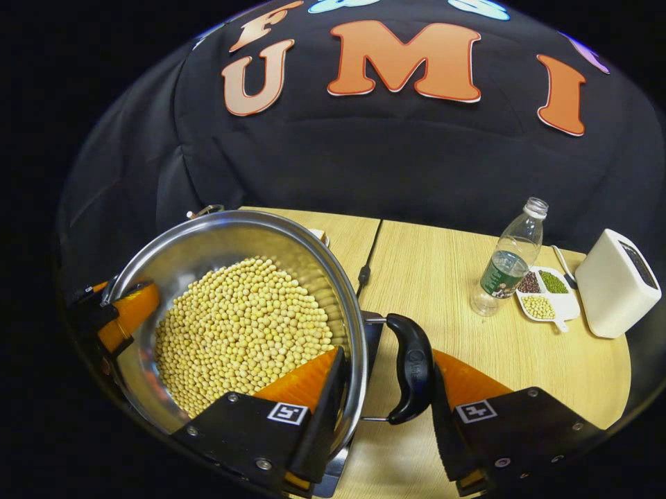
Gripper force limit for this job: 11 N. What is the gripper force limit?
11 N.
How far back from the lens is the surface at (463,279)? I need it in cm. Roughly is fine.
28
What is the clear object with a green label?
It is a transparent plastic bottle.
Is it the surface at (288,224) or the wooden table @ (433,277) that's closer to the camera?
surface at (288,224)
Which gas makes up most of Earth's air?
Nitrogen.
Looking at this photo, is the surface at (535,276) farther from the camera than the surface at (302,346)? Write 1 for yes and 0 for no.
1
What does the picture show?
Orange-and-black robotic grippers are at work around a metal pot of yellow beans on a wooden table, with a black cloth backdrop behind.
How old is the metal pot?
Can't tell from the photo.
